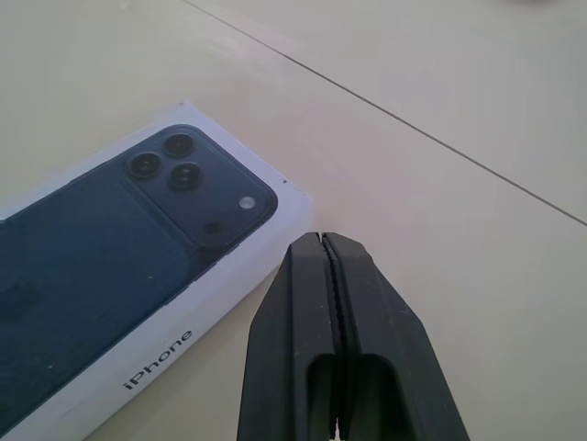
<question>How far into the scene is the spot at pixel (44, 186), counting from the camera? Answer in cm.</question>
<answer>about 14.0 centimeters</answer>
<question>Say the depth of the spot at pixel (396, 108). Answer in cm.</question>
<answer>about 22.4 centimeters</answer>
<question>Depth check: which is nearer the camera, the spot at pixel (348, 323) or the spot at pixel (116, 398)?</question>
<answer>the spot at pixel (348, 323)</answer>
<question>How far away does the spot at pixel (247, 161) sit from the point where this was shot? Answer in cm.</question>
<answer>about 15.0 centimeters</answer>
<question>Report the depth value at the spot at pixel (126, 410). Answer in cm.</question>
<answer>about 11.9 centimeters</answer>
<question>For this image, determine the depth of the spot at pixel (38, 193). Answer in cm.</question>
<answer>about 13.8 centimeters</answer>
